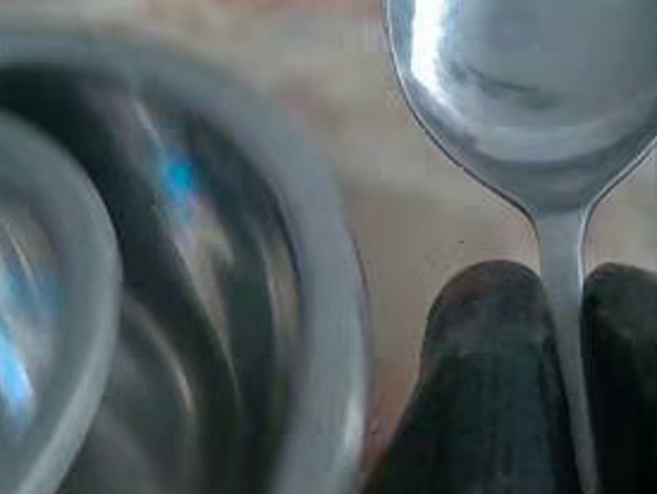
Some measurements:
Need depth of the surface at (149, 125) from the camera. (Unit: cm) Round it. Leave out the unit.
17

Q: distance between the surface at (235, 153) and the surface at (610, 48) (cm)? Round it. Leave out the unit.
6

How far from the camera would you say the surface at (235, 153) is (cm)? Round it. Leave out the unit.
16

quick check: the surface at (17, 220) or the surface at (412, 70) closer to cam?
surface at (412, 70)

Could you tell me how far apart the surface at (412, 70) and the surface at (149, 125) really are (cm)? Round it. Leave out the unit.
6

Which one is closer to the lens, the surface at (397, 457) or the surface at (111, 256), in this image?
surface at (397, 457)

